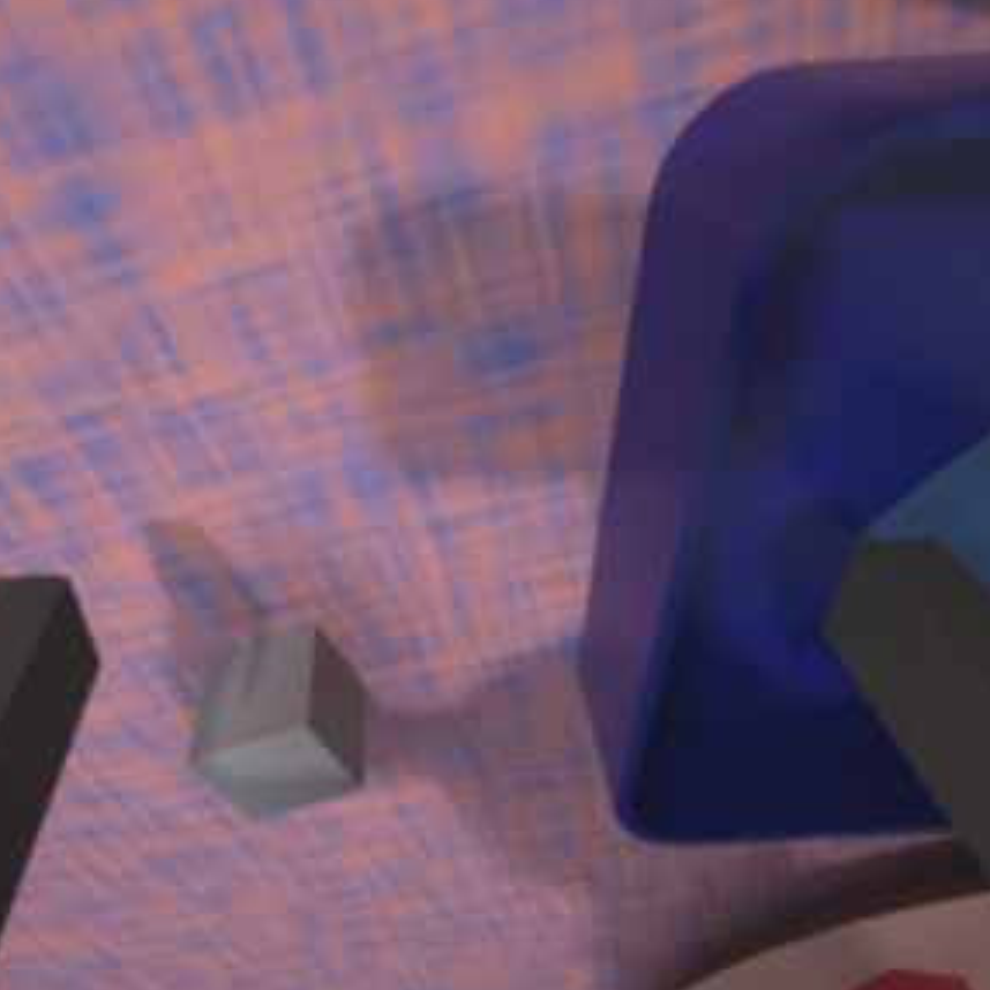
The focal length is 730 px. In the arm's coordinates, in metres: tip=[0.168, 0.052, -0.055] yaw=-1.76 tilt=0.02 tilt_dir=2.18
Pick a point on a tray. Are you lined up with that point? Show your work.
Tray: at (905, 372)
Going straight down, the gripper lands at: (448, 469)
Error right in the image ≈ 0.064 m
Error up in the image ≈ 0.016 m
Image right, in the arm's axes = (cos(yaw), sin(yaw)) = (cos(-1.76), sin(-1.76)) = (-0.188, -0.982)
Image up, in the arm's axes = (-sin(yaw), cos(yaw)) = (0.982, -0.188)
Move = error right × image right + error up × image up = 0.064 × (-0.188, -0.982) + 0.016 × (0.982, -0.188) = (0.004, -0.066) m
Target = tip + move = (0.168, 0.052) + (0.004, -0.066) = (0.172, -0.014) m
Distance to move = √(0.004² + (-0.066)²) = 0.066 m
Lined up (within 0.02 m)? 0.066 ≥ 0.02, so no
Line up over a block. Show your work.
Block: at (282, 725)
Going straight down, the gripper lands at: (448, 469)
Error right in the image ≈ -0.028 m
Error up in the image ≈ -0.035 m
Image right, in the arm's axes = (cos(yaw), sin(yaw)) = (cos(-1.76), sin(-1.76)) = (-0.188, -0.982)
Image up, in the arm's axes = (-sin(yaw), cos(yaw)) = (0.982, -0.188)
Move = error right × image right + error up × image up = -0.028 × (-0.188, -0.982) + (-0.035) × (0.982, -0.188) = (-0.029, 0.034) m
Target = tip + move = (0.168, 0.052) + (-0.029, 0.034) = (0.139, 0.086) m
Distance to move = √((-0.029)² + 0.034²) = 0.045 m
Already lined up (within 0.02 m)? 0.045 ≥ 0.02, so no
